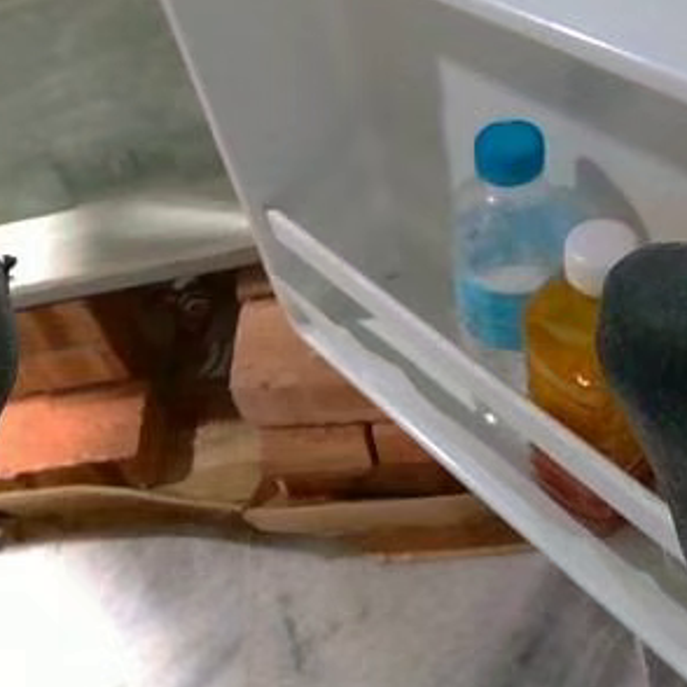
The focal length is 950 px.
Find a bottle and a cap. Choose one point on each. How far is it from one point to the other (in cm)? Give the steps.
Bottle: pixel (512, 220), depth ≈ 43.6 cm
Cap: pixel (594, 248), depth ≈ 40.0 cm
Gap in the image plane ≈ 2.8 cm
Depth gap = 43.6 - 40.0 = 3.6 cm
Total distance = sqrt(gap in the image plane^2 + depth gap^2) = sqrt(2.8^2 + 3.6^2) = 4.6 cm
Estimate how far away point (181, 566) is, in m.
0.89
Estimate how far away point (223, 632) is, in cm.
83.5
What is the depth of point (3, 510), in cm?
93.3
